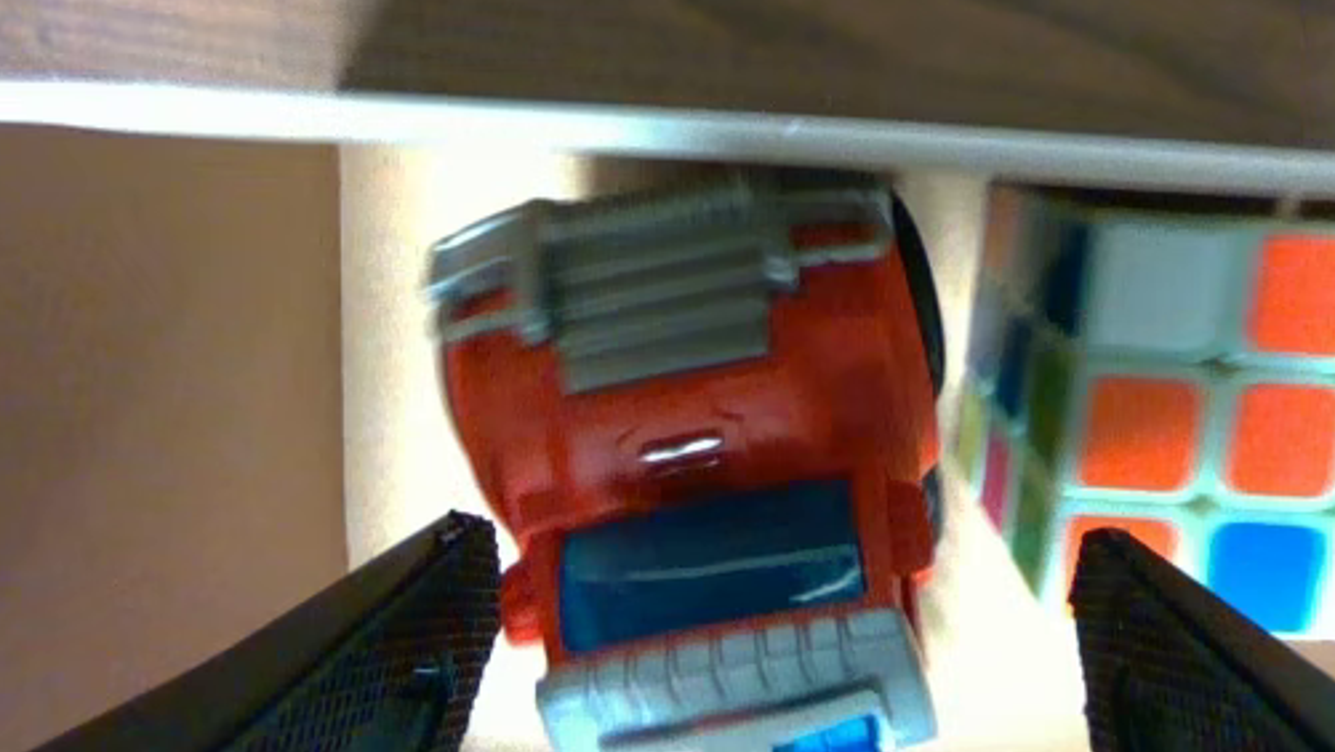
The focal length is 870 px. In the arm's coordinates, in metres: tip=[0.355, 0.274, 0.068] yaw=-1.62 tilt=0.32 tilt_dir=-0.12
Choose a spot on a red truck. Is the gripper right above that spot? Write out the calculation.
Red truck: pixel (696, 438)
Going straight down, the gripper lands at: (779, 591)
Gap right in the picture ≈ -0.009 m
Gap up in the picture ≈ 0.017 m
Picture right, in the arm's axes = (cos(yaw), sin(yaw)) = (cos(-1.62), sin(-1.62)) = (-0.049, -0.999)
Picture up, in the arm's axes = (-sin(yaw), cos(yaw)) = (0.999, -0.049)
Move = gap right × picture right + gap up × picture up = -0.009 × (-0.049, -0.999) + 0.017 × (0.999, -0.049) = (0.017, 0.008) m
New position = tip + move = (0.355, 0.274) + (0.017, 0.008) = (0.372, 0.282) m
Distance to move = √(0.017² + 0.008²) = 0.019 m
Lined up (within 0.02 m)? 0.019 < 0.02, so yes
